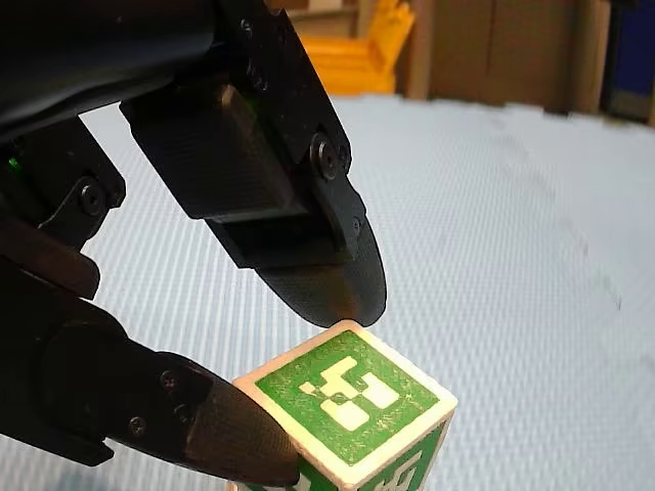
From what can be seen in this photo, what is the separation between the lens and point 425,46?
151.1cm

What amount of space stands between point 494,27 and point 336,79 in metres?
0.936

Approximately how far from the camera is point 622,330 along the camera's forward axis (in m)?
0.249

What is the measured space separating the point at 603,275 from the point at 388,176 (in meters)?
0.130

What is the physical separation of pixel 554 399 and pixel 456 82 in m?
2.244

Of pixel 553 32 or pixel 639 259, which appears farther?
pixel 553 32

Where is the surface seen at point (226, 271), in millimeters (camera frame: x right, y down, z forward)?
(-26, -2, 283)

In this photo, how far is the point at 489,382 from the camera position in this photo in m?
0.225

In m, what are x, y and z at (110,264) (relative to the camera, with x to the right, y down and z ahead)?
(-0.076, -0.005, 0.284)

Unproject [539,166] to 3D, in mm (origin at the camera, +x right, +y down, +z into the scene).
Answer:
(149, -65, 388)

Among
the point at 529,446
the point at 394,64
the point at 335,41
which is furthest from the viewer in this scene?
the point at 335,41

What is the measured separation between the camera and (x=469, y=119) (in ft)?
1.478

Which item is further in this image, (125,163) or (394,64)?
(394,64)

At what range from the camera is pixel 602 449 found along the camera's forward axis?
0.195 meters

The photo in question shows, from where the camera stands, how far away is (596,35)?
2.139m

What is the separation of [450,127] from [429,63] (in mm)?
1195

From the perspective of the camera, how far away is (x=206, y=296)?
268mm

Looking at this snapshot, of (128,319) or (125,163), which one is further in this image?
(125,163)

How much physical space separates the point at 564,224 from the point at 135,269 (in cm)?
20.6

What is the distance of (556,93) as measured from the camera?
2.311 metres

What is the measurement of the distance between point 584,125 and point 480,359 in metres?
0.313

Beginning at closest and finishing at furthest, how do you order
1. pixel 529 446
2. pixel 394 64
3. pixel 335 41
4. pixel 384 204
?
pixel 529 446
pixel 384 204
pixel 394 64
pixel 335 41

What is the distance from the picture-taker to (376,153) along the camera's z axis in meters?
0.389
